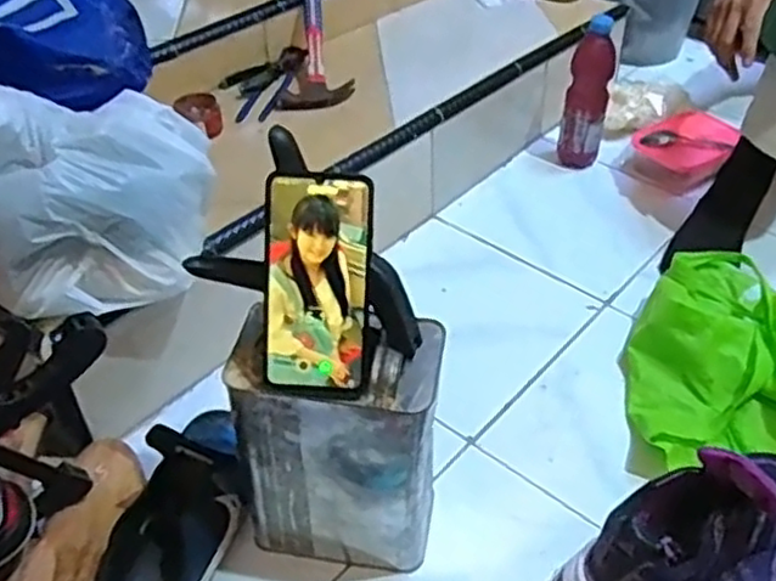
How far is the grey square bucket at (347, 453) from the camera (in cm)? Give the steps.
Opposite edges: (420, 320), (418, 568)
Physical size across the line of sight ≈ 21.9 cm
Apparent size = √((420 - 418)² + (568 - 320)²) = 248 px
Focal length ≈ 780 px
Depth = focal length · physical size / apparent size = 780 · 21.9 / 248 = 68.9 cm
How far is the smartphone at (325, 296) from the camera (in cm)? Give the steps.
Opposite edges: (320, 175), (317, 388)
Physical size across the line of sight ≈ 15.9 cm
Apparent size = √((320 - 317)² + (388 - 175)²) = 213 px
Depth = focal length · physical size / apparent size = 780 · 15.9 / 213 = 58.2 cm
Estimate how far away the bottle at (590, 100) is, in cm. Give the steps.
Opposite edges: (605, 13), (571, 168)
Physical size across the line of sight ≈ 24.5 cm
Apparent size = √((605 - 571)² + (168 - 13)²) = 159 px
Depth = focal length · physical size / apparent size = 780 · 24.5 / 159 = 120.2 cm
